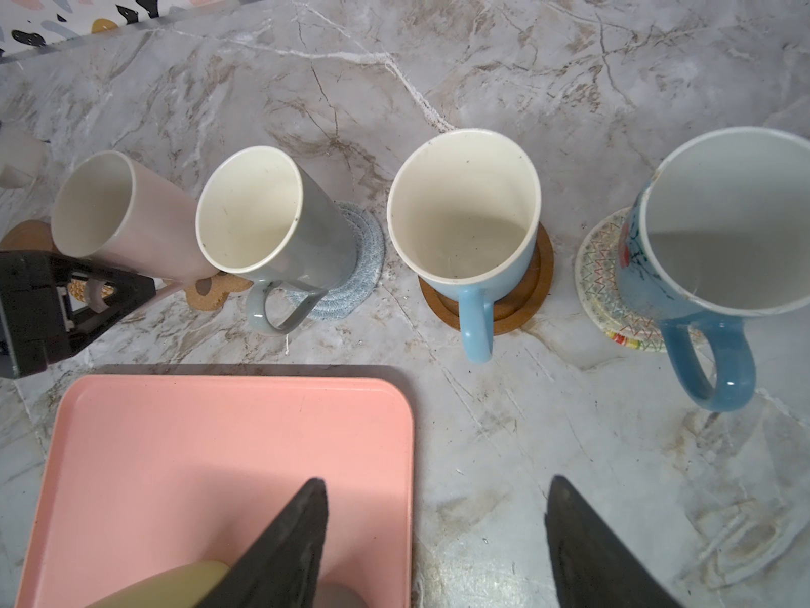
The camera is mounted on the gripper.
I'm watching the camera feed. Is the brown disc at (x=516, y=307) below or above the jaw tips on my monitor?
above
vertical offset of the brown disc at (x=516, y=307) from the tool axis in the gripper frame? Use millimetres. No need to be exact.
down by 35 millimetres
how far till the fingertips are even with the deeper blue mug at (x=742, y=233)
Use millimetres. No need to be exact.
125 millimetres
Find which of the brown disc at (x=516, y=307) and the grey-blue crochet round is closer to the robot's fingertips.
the brown disc
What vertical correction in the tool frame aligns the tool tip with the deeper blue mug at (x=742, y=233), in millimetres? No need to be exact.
up by 33 millimetres
